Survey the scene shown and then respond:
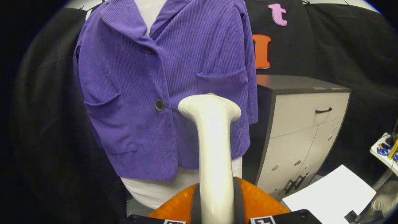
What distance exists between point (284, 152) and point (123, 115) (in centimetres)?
53.4

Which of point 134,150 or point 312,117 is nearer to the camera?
point 134,150

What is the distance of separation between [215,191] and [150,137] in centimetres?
22.7

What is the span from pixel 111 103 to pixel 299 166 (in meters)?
0.823

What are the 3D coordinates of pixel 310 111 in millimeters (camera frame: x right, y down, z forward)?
(377, -13, 393)

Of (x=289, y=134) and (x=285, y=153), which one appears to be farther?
(x=285, y=153)

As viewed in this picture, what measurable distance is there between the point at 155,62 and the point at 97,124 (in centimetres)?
20.6

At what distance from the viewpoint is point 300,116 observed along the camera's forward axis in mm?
391

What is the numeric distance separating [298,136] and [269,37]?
0.902 m

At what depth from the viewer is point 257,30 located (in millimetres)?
854

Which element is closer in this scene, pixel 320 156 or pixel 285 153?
pixel 285 153

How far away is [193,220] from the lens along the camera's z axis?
0.211 ft

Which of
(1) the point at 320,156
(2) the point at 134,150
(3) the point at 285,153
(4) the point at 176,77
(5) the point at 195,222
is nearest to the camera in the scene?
(5) the point at 195,222

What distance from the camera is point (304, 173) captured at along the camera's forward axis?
0.619m

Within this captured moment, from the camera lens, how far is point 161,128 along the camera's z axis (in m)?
0.283

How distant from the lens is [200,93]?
0.944 ft

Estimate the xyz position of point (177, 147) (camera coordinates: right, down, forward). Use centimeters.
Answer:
(-4.6, 8.4, 29.4)

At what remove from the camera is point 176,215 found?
70mm

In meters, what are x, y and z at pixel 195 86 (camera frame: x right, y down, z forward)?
(-0.009, -0.058, 0.281)

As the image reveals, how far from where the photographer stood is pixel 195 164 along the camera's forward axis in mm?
312

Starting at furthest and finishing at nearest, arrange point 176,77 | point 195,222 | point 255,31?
point 255,31, point 176,77, point 195,222

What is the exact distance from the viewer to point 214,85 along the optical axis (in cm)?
28.5

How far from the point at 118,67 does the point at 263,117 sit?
39.7 centimetres
